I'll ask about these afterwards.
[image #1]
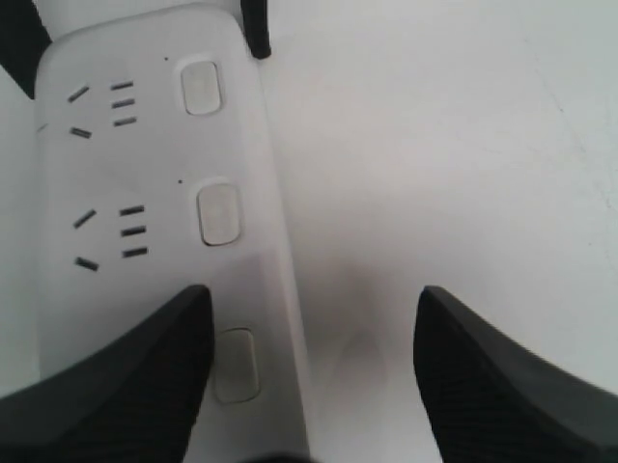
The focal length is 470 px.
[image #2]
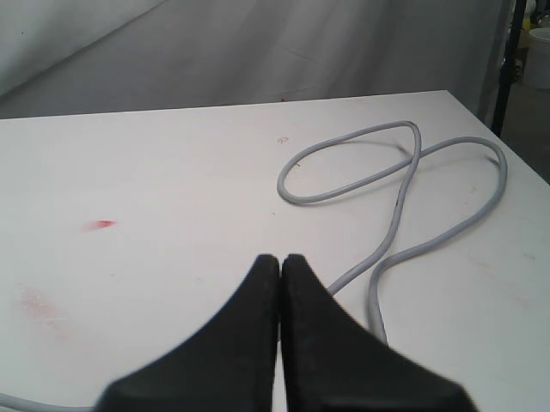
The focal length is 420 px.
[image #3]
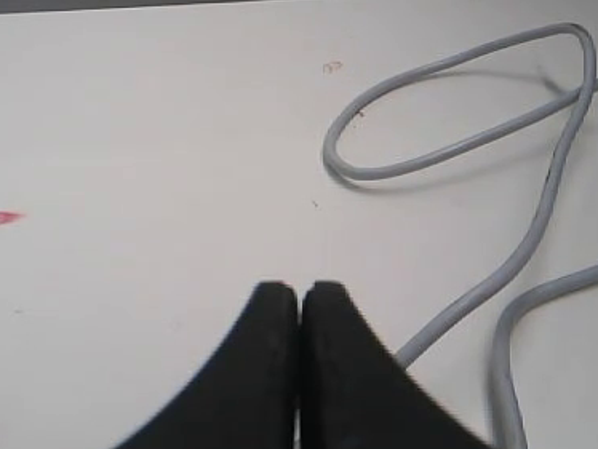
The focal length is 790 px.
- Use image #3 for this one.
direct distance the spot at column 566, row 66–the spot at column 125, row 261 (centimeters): 33.4
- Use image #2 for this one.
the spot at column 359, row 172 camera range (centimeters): 49.1
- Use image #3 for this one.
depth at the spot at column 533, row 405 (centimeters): 32.8
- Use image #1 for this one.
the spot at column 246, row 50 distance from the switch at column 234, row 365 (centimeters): 9.7
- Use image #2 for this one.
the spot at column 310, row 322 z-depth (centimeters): 7.9
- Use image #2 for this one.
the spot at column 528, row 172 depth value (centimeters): 47.6
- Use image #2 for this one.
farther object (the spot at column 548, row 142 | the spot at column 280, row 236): spot at column 548, row 142
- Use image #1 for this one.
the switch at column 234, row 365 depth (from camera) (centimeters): 12.2
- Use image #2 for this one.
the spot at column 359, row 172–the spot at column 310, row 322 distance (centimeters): 42.4
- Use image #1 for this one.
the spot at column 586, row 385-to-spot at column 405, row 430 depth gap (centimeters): 6.9
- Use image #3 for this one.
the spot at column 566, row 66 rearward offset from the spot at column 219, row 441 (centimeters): 47.1
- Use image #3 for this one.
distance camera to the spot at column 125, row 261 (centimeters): 40.5
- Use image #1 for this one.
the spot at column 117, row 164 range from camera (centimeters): 13.9
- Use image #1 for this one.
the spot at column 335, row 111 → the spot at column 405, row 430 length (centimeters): 10.5
